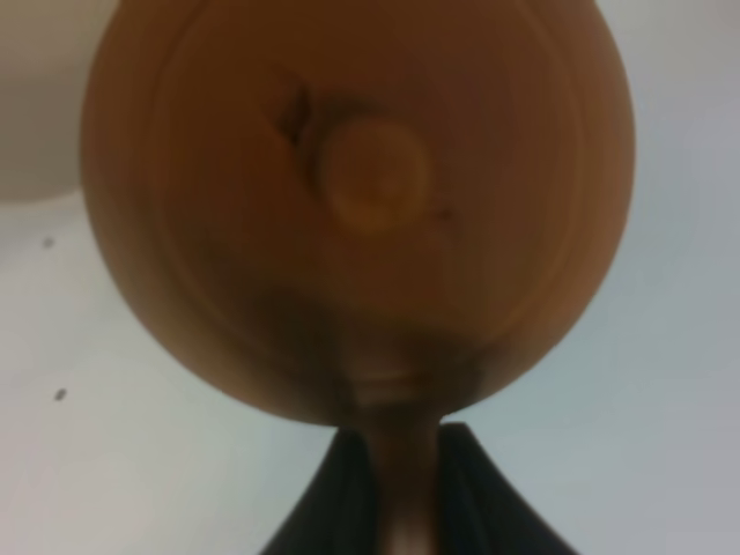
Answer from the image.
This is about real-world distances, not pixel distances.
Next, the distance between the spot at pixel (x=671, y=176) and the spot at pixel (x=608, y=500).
~19.8 cm
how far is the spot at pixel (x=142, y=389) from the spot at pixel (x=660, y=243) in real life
~25.3 cm
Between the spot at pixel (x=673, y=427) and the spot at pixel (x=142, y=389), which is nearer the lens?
The spot at pixel (x=142, y=389)
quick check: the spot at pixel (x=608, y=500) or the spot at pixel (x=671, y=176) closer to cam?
The spot at pixel (x=671, y=176)
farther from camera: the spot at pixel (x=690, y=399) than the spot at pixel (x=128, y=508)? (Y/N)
Y
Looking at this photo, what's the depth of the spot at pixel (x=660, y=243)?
~34.6 cm
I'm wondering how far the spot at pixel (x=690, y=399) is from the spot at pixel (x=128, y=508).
~30.4 cm
